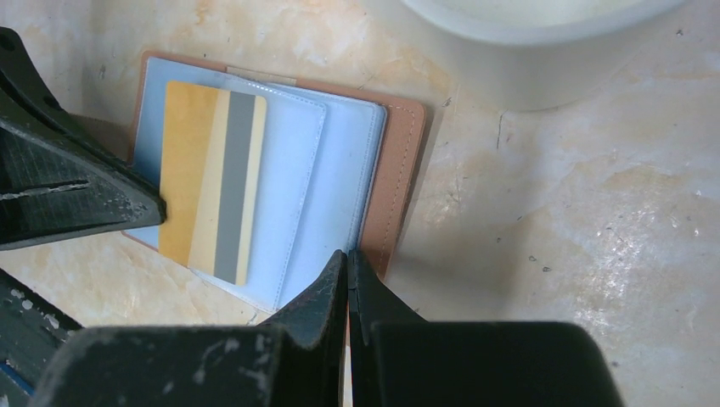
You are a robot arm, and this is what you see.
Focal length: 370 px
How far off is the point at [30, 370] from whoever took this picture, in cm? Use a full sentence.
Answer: The distance from the camera to the point at [30, 370] is 26.8 cm.
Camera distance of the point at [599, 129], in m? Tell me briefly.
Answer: The point at [599, 129] sits 0.117 m from the camera.
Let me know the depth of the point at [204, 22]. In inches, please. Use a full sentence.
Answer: Measured from the camera, the point at [204, 22] is 7.1 in away.
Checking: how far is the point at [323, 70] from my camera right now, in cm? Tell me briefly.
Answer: The depth of the point at [323, 70] is 15.6 cm.
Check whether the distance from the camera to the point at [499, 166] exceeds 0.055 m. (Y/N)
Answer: Y.
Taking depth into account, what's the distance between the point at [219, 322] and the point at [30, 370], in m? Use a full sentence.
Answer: In the real scene, the point at [219, 322] and the point at [30, 370] are separated by 0.196 m, point to point.
